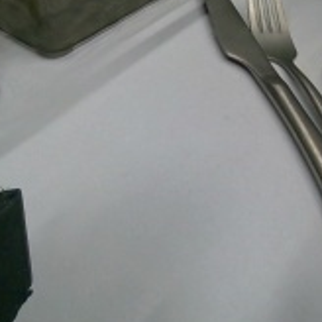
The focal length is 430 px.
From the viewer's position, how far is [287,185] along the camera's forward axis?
17.4 centimetres

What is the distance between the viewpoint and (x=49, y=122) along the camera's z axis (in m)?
0.19

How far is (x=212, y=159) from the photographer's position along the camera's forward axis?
0.598ft

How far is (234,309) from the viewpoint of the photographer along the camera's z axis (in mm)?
137

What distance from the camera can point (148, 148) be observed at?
18.6 centimetres

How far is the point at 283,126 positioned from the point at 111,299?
11.3 centimetres

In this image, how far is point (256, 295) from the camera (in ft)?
0.46

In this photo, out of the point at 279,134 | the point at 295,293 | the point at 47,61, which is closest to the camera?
the point at 295,293

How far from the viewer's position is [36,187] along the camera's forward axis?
0.553ft

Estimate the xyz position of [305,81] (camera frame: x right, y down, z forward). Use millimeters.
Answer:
(75, -41, 216)

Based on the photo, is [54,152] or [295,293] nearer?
[295,293]

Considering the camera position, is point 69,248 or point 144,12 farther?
point 144,12

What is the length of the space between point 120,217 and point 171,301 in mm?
38

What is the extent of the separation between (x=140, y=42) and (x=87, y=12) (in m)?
0.03

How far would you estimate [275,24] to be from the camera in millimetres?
255

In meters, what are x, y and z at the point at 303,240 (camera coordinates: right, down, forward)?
(0.054, 0.030, 0.156)

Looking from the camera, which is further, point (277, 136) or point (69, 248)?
point (277, 136)

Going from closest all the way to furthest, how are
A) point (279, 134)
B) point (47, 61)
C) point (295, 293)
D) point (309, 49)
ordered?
point (295, 293)
point (279, 134)
point (47, 61)
point (309, 49)

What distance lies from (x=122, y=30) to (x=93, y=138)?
8.7 cm

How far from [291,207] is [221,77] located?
0.09 m

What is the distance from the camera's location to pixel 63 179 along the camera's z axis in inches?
6.78

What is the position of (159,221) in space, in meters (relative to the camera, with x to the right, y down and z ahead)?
(0.000, 0.023, 0.160)

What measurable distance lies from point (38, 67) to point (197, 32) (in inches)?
3.61
